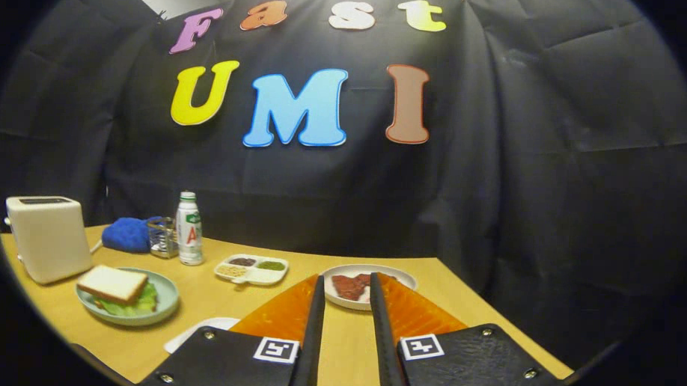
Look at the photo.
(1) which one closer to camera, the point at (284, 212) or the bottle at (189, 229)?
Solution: the bottle at (189, 229)
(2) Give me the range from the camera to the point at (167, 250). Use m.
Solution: 0.483 m
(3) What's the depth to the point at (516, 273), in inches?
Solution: 22.9 in
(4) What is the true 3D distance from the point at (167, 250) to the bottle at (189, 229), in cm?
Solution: 11.2 cm
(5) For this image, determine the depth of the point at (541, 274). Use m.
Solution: 0.502 m
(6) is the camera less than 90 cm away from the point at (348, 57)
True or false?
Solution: true
